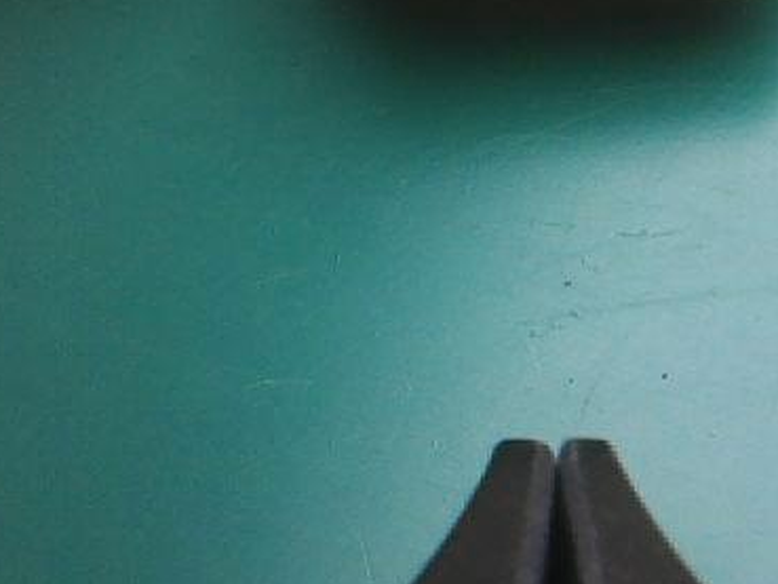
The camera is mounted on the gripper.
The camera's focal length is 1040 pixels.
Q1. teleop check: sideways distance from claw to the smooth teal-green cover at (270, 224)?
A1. 7.2cm to the left.

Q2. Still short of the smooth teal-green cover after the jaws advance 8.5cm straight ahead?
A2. Yes.

